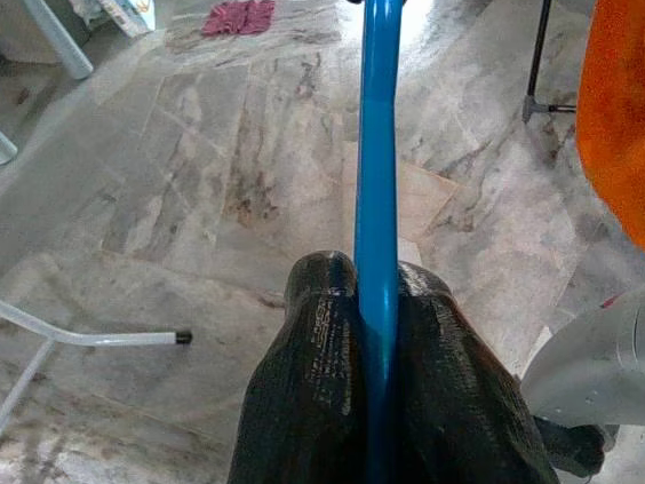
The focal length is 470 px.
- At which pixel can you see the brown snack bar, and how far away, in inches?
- Not visible
